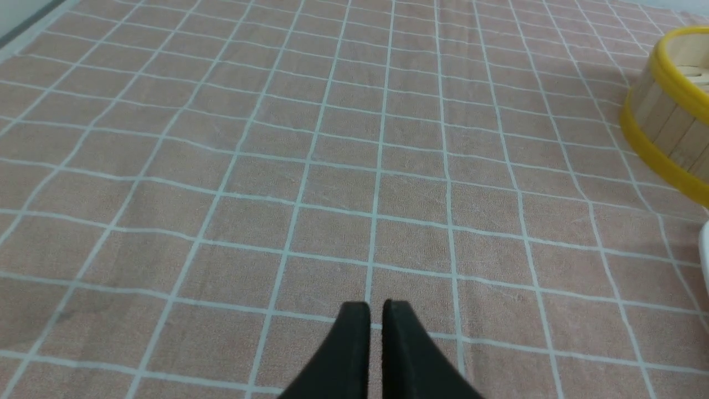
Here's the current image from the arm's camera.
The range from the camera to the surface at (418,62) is 47.2 cm.
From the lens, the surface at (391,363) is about 10.4 cm away.
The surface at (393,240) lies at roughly 29.8 cm from the camera.
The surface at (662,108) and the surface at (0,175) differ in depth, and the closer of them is the surface at (0,175).
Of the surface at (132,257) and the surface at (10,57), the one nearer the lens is the surface at (132,257).
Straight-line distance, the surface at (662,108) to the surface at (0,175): 45.5 cm.
